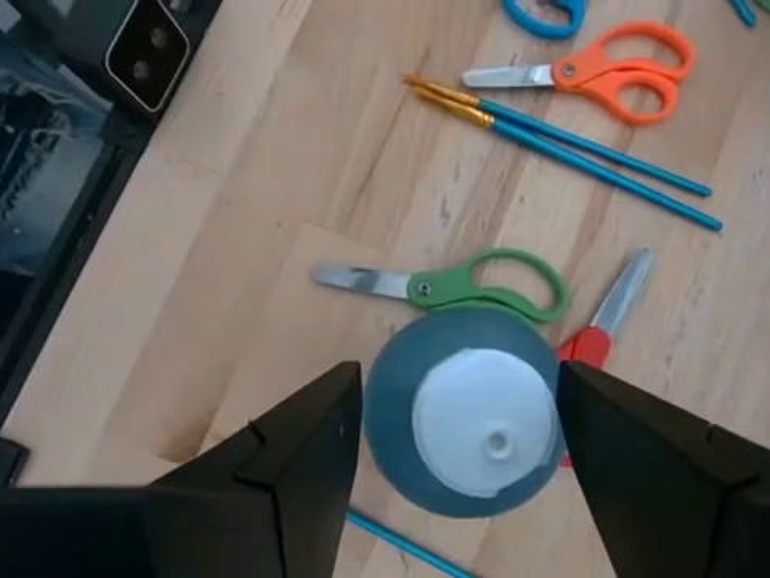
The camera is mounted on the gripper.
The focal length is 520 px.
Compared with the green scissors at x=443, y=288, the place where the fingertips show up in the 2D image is lower.
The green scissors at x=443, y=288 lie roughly 14.3 centimetres from the fingertips.
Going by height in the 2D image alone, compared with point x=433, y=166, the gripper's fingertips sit lower.
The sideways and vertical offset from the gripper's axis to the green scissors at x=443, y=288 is 0.6 centimetres to the right and 3.1 centimetres down.
